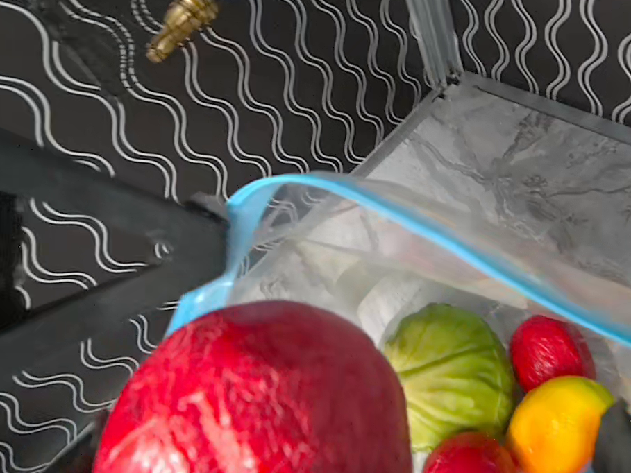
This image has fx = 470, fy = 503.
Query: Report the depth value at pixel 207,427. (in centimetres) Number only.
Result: 7.3
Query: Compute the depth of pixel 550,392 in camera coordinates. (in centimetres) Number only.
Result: 29.1
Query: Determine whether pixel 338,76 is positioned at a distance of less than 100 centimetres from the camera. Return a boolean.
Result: True
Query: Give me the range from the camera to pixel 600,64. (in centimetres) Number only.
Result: 44.7
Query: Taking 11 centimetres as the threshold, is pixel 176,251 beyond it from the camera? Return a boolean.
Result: True
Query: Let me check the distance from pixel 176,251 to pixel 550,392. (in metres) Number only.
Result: 0.257
